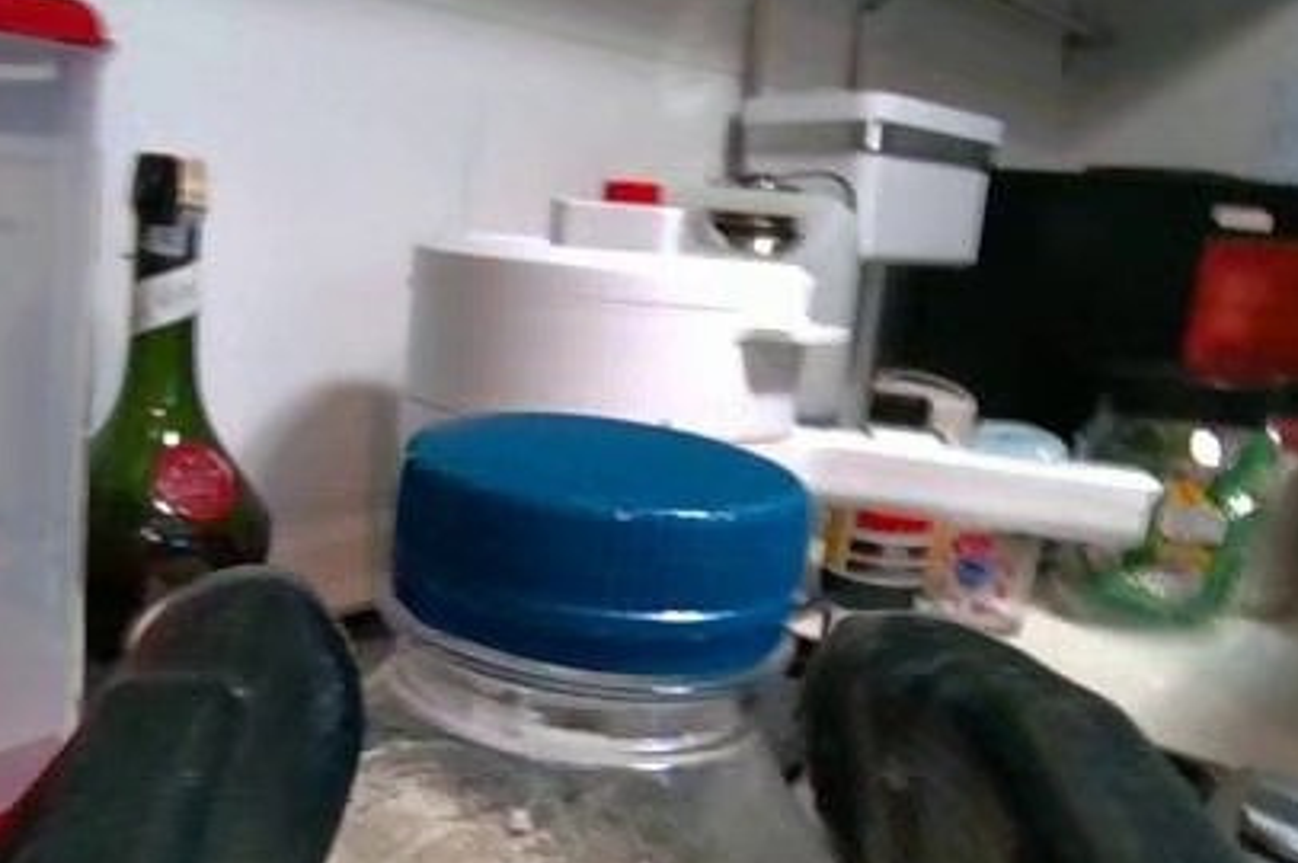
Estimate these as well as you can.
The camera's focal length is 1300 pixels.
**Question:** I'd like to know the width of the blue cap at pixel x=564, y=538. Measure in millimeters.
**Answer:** 30

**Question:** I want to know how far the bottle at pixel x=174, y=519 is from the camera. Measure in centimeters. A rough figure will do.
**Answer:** 53

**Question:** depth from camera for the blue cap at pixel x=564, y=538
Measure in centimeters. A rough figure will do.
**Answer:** 9

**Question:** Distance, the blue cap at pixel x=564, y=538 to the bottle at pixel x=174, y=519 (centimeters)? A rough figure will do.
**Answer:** 46

